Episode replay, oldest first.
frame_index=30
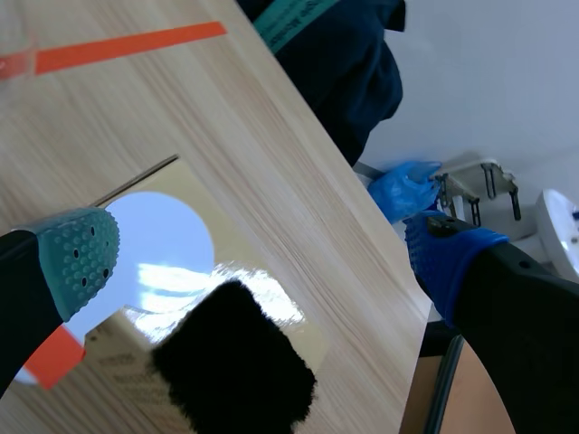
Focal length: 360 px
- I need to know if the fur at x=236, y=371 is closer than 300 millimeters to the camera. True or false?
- True
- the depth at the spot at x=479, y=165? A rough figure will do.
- 1923 millimeters
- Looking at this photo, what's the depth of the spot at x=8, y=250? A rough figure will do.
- 72 millimeters
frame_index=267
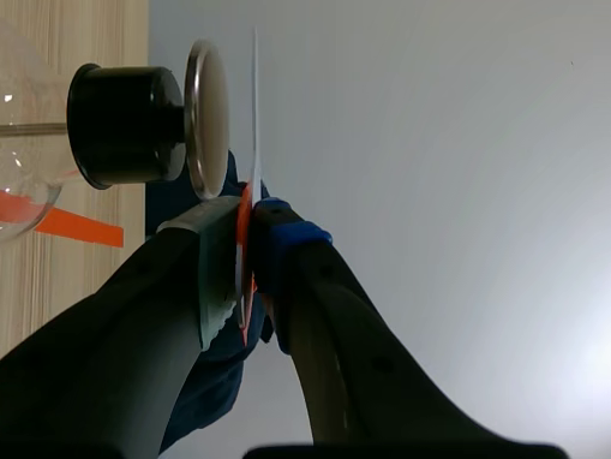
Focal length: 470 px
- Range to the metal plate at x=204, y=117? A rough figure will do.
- 137 millimeters
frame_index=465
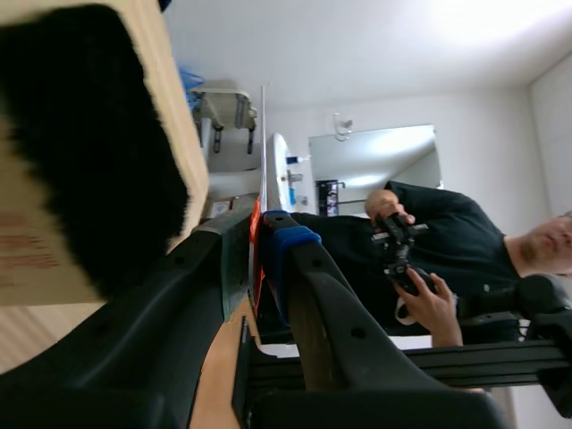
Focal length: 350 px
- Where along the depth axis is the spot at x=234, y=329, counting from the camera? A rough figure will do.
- 670 millimeters
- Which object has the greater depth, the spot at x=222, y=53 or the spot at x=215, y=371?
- The spot at x=222, y=53
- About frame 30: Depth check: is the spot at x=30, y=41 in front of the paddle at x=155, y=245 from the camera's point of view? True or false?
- False
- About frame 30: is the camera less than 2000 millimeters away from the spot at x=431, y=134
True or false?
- True
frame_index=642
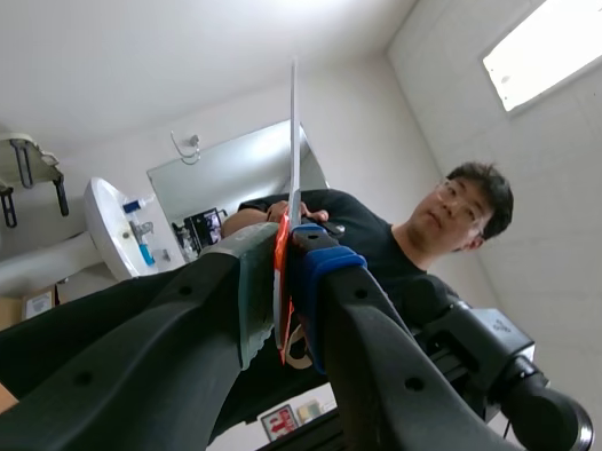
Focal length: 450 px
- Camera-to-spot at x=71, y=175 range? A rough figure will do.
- 2313 millimeters
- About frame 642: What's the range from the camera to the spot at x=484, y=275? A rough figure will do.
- 2593 millimeters
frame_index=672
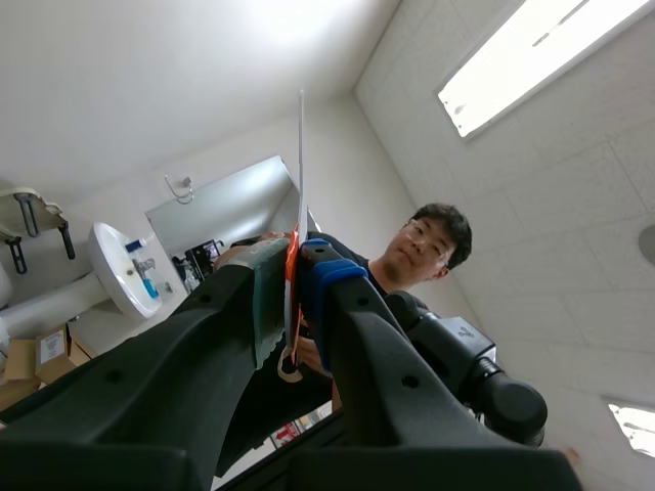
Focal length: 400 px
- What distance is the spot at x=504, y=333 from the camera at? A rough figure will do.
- 2517 millimeters
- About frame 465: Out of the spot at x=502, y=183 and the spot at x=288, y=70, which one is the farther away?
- The spot at x=502, y=183
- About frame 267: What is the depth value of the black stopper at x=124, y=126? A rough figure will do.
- 128 millimeters
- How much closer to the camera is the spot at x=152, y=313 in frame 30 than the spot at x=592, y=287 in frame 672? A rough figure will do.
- 1537 millimeters
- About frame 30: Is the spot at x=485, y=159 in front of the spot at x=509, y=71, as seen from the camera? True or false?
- False
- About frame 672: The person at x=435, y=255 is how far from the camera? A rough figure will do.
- 911 millimeters
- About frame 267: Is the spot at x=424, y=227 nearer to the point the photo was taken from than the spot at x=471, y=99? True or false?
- False
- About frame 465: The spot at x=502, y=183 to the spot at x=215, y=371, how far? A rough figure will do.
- 2363 millimeters
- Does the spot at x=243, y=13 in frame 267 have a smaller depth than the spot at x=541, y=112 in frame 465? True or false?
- True
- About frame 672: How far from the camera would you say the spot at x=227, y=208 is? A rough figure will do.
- 2718 millimeters
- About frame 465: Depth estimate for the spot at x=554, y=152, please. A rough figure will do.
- 2111 millimeters
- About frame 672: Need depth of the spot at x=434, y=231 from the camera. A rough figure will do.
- 907 millimeters
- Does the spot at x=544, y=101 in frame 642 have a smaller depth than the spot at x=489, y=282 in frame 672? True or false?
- True
